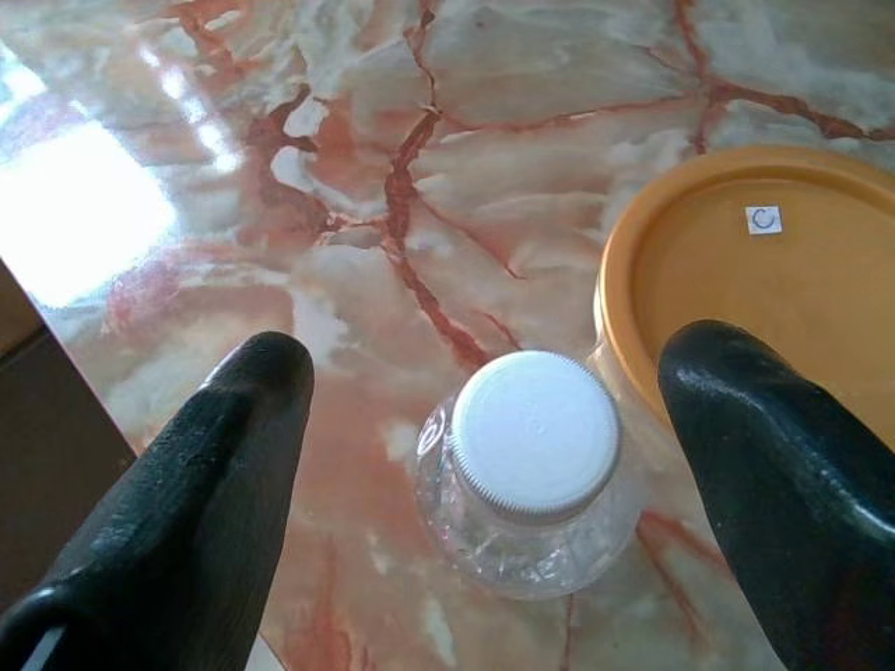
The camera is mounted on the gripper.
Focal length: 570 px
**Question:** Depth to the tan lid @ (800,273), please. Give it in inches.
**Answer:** ~7.5 inches

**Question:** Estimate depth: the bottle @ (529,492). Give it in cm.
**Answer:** ~8.5 centimeters

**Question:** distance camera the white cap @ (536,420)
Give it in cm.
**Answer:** ~9.1 centimeters

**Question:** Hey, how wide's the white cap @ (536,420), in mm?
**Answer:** ~26 millimeters

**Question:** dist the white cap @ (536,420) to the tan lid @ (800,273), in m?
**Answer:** ~0.148 meters

